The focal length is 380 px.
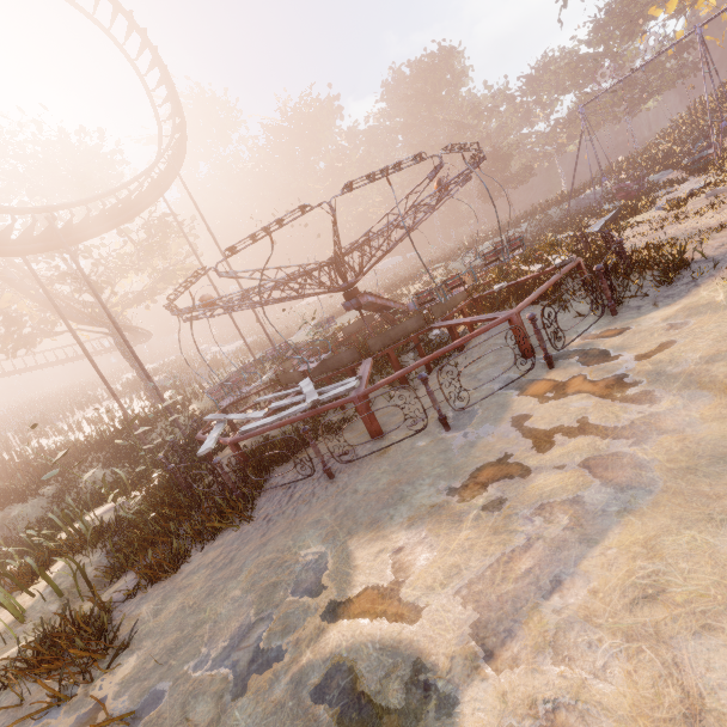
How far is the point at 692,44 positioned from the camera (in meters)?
42.3

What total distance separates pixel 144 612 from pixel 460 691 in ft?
14.7

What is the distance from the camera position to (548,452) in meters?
4.22

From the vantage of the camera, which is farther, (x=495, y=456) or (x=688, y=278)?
(x=688, y=278)

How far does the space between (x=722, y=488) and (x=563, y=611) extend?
1.53m

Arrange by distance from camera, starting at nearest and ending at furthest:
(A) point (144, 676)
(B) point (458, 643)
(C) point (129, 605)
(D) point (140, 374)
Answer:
(B) point (458, 643) → (A) point (144, 676) → (C) point (129, 605) → (D) point (140, 374)

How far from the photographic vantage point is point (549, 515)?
336 centimetres

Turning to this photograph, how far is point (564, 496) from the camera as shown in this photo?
347 cm

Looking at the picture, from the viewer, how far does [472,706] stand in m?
2.29

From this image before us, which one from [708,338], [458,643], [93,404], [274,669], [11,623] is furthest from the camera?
[93,404]

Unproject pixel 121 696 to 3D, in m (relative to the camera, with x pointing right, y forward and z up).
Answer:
(-2.39, 3.80, -3.29)

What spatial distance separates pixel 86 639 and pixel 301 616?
10.8 ft

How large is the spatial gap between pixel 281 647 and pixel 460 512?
6.80 feet

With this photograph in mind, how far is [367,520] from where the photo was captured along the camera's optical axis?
4.63m

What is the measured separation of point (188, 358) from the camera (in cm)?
4612

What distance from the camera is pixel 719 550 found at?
2383 mm

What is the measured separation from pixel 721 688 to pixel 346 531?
3423 mm

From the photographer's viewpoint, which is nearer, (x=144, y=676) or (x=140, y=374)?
(x=144, y=676)

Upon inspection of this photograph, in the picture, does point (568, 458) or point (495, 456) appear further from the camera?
point (495, 456)

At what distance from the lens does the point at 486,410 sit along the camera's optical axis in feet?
19.2

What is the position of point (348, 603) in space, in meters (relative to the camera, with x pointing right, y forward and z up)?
(-0.14, 3.52, -2.21)

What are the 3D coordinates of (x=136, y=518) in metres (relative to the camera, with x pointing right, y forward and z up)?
(-4.66, 7.91, -3.19)

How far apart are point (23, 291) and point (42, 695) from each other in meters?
24.4
